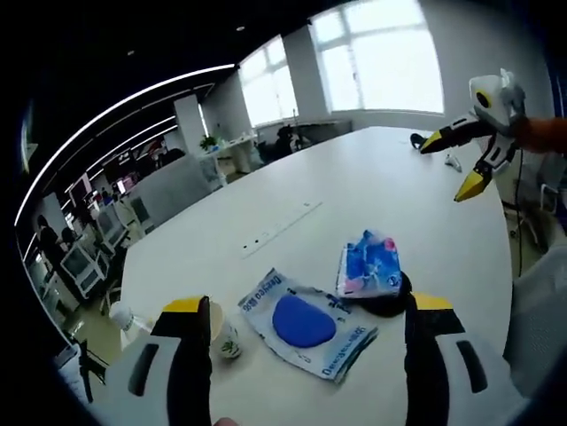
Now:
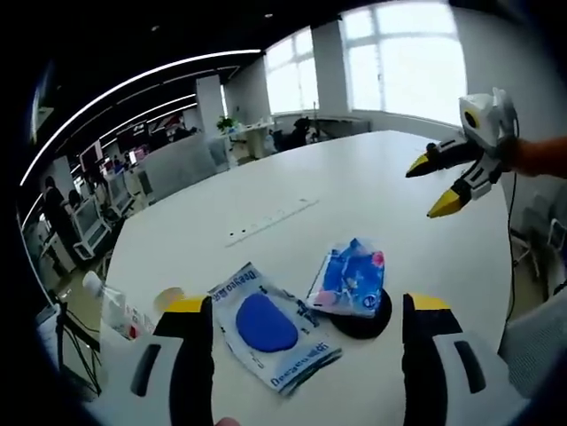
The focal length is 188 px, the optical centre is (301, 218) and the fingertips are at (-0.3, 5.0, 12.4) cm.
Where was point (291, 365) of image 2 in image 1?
[337, 352]
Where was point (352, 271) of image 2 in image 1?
[370, 258]
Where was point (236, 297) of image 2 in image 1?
[266, 303]
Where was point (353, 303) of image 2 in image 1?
[379, 284]
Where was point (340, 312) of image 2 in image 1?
[369, 295]
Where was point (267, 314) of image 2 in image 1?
[301, 312]
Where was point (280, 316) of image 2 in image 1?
[315, 311]
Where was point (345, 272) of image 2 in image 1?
[366, 259]
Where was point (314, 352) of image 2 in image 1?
[354, 336]
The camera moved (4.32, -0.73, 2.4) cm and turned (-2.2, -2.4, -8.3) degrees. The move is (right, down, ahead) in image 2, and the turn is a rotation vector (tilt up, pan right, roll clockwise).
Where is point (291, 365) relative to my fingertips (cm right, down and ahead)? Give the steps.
In image 1: (337, 352)
Lens distortion: too large to triangulate
Depth by eye ≈ 18.4 cm
Right of the camera ≈ -1.4 cm
Down from the camera ≈ 18.5 cm
Offset = (right, down, depth) - fingertips = (-1.4, 18.5, 18.4) - (-0.3, 5.0, 12.4) = (-1.1, 13.5, 6.0) cm
If I closed now, would that point be between the fingertips? no
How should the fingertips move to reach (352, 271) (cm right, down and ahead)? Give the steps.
In image 1: (370, 258)
Lens distortion: too large to triangulate
Depth by eye ≈ 27.5 cm
Right of the camera ≈ 7.8 cm
Down from the camera ≈ 8.1 cm
Offset = (right, down, depth) - fingertips = (7.8, 8.1, 27.5) - (-0.3, 5.0, 12.4) = (8.1, 3.1, 15.1) cm
If I closed now, would that point be between the fingertips? no
